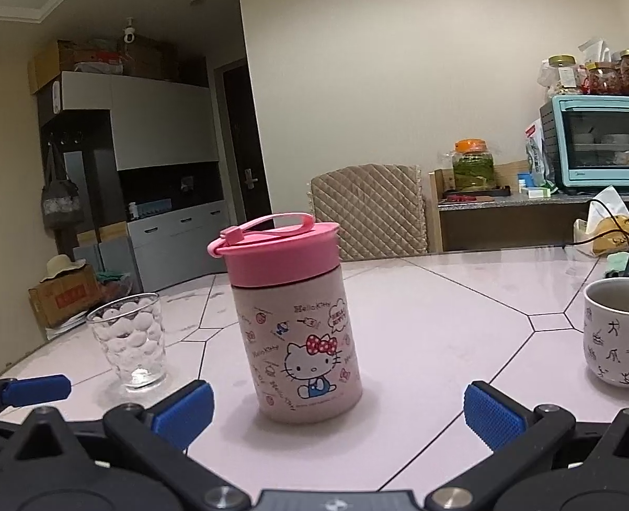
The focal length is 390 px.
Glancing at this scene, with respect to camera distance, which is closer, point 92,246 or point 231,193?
point 92,246

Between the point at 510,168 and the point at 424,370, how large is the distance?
1.17 meters

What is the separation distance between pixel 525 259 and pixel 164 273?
2407 mm

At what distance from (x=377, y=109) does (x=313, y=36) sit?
43.0 centimetres

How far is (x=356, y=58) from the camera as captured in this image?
4.556 feet

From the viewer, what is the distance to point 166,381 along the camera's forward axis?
375mm

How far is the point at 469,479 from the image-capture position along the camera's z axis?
0.181 feet

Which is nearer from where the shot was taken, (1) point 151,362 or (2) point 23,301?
(1) point 151,362

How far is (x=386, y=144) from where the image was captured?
141.4cm

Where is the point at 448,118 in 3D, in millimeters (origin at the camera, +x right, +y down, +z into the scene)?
(476, -505, 1300)

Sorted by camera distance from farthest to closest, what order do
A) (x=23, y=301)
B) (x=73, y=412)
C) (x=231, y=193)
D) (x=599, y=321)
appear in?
(x=231, y=193)
(x=23, y=301)
(x=73, y=412)
(x=599, y=321)

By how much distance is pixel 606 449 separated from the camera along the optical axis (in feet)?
0.18

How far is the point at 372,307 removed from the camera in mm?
494

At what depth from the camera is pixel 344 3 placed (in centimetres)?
135.1

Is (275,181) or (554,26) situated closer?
(554,26)

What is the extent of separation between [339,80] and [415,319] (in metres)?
1.27

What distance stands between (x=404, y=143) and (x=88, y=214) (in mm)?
2093

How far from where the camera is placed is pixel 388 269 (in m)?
0.66

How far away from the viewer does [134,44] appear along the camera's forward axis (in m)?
2.28

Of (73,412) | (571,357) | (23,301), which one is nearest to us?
(571,357)

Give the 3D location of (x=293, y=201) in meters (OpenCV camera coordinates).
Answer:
(-0.090, -0.226, 1.623)

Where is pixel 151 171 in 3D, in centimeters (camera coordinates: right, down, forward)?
(-121.9, -64.7, 271.6)

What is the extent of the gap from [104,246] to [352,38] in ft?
6.60
